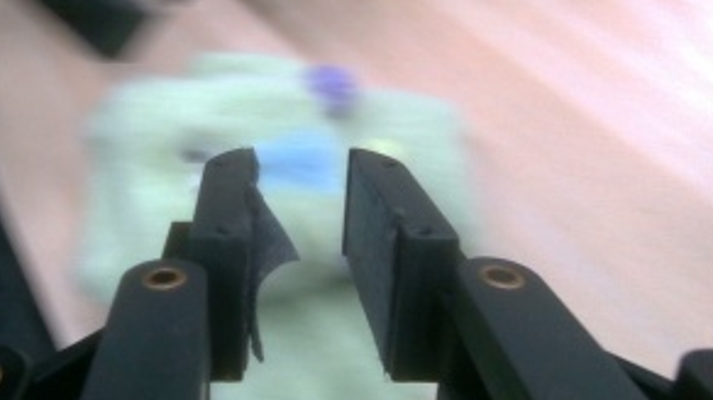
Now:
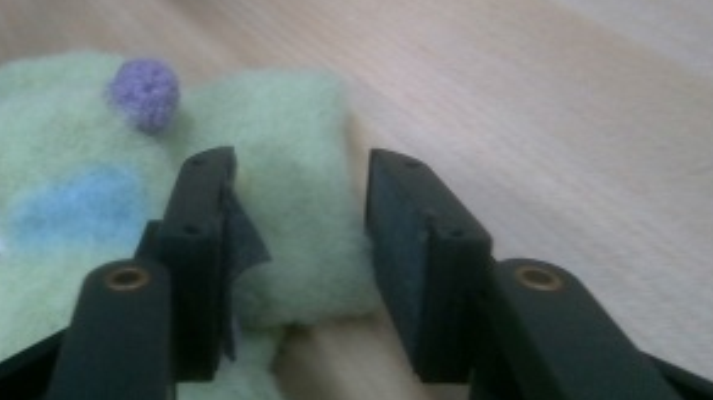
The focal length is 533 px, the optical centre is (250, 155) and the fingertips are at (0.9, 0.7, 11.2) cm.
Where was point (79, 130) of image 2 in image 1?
[288, 106]
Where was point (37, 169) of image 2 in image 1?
[258, 128]
